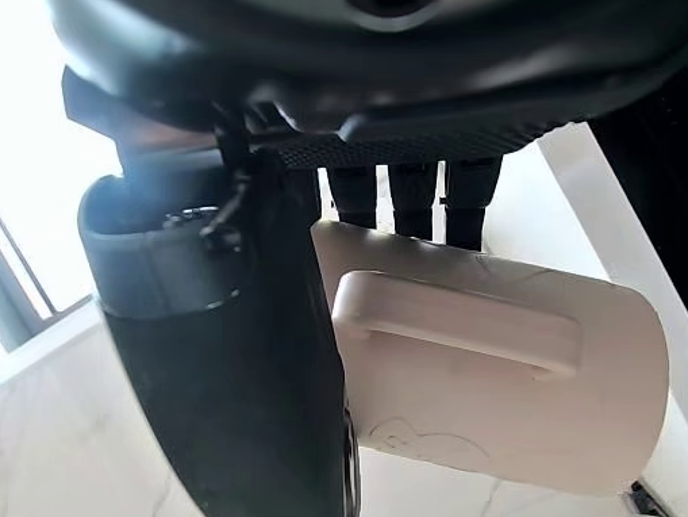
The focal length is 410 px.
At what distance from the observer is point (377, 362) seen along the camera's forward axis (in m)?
0.107

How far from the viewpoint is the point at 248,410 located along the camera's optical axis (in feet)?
0.199

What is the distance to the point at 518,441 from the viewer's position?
0.361 ft

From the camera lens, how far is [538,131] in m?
0.060

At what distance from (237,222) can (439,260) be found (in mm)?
85

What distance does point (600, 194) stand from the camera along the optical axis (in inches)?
12.44

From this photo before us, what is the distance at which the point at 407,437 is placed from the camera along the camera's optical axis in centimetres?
10.9

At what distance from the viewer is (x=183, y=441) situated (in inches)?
2.42

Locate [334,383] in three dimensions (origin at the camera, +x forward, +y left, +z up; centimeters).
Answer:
(7.5, 0.2, -2.3)

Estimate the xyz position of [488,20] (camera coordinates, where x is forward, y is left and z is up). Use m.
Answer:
(0.043, -0.015, 0.025)

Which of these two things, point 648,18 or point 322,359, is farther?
point 322,359

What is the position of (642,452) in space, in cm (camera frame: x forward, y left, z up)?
(10.9, -8.3, -5.4)

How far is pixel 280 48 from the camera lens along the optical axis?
0.148 ft

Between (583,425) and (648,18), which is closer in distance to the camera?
(648,18)

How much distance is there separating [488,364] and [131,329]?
88 mm

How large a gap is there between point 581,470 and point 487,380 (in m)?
0.038

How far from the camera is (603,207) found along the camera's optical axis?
31.8 centimetres

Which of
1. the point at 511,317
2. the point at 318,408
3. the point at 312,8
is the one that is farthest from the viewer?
the point at 511,317

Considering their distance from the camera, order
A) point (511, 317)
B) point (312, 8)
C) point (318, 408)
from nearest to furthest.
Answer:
point (312, 8), point (318, 408), point (511, 317)

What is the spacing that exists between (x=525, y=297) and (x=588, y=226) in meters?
0.256

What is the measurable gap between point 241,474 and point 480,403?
0.070 metres

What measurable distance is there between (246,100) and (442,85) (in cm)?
2.3

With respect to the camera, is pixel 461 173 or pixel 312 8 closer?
pixel 312 8
